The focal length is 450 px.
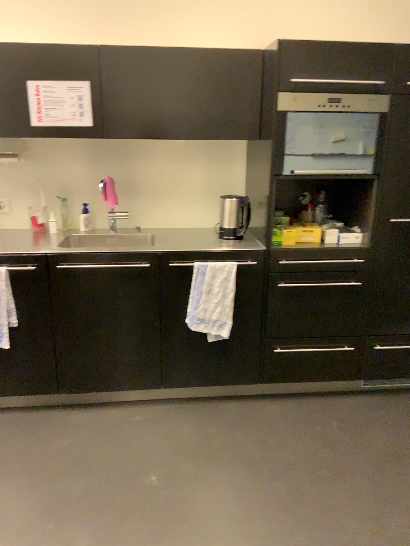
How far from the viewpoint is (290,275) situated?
2.42 meters

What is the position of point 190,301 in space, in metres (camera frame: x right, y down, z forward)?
(-0.07, 0.18, 2.35)

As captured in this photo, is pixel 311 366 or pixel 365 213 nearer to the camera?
pixel 365 213

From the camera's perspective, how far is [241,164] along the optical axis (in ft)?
9.30

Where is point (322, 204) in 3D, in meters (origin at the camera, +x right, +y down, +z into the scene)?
(0.73, -0.38, 2.79)

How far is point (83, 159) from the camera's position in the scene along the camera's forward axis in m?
2.72

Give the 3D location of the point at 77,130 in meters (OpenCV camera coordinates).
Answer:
(-0.66, -0.71, 2.33)

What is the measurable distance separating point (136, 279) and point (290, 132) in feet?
3.47

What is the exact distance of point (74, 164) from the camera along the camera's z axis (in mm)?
2715

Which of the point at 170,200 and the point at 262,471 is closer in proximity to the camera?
the point at 262,471

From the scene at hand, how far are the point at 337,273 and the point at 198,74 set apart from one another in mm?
1268

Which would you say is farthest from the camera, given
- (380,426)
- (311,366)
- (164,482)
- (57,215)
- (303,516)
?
(57,215)

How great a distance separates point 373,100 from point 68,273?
1.73 metres

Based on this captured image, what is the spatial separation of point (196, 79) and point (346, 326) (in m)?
1.56

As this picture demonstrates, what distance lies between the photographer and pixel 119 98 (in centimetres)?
231

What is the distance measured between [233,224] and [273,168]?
0.40 metres

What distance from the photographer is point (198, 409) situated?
2.51m

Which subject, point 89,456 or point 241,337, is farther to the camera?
point 241,337

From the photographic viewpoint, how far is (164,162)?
278cm

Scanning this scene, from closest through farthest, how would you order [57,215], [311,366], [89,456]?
[89,456] → [311,366] → [57,215]

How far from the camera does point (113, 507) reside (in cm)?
182

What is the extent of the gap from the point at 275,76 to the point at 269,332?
1.31 meters

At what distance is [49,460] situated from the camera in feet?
6.84
